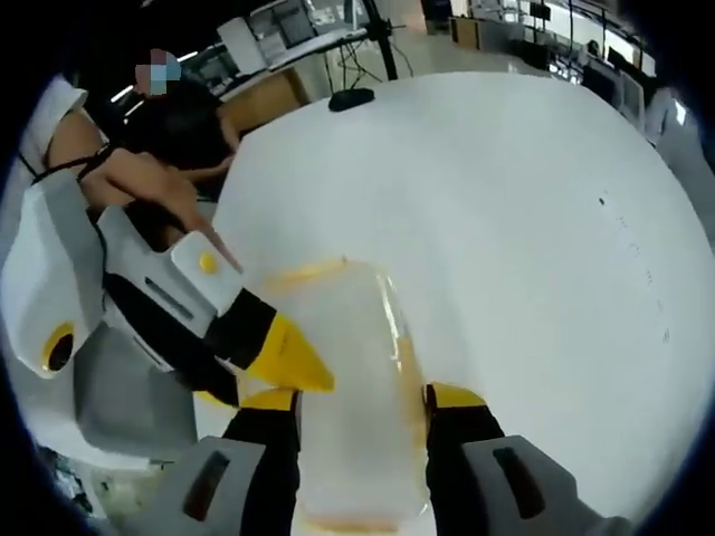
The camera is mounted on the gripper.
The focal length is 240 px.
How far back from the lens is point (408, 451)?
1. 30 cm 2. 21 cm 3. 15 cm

3. 15 cm

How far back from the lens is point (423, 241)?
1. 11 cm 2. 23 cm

2. 23 cm

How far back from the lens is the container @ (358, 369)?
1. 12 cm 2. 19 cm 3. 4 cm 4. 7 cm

2. 19 cm

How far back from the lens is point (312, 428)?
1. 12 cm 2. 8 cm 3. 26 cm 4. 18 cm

4. 18 cm

